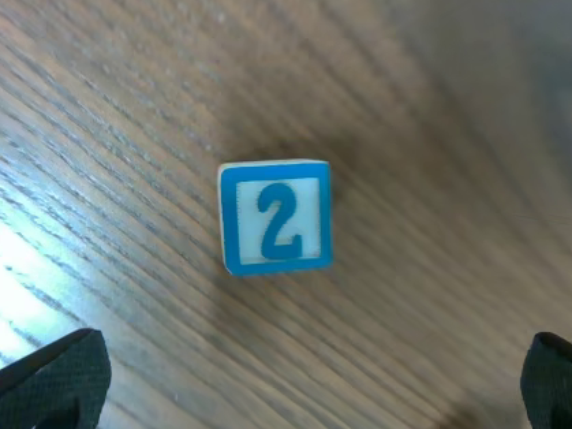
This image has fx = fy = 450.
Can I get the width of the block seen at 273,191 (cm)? In reality, the block seen at 273,191 is 3.0 centimeters wide.
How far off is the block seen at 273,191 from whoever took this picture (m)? The z-distance from the camera to the block seen at 273,191 is 0.119 meters.
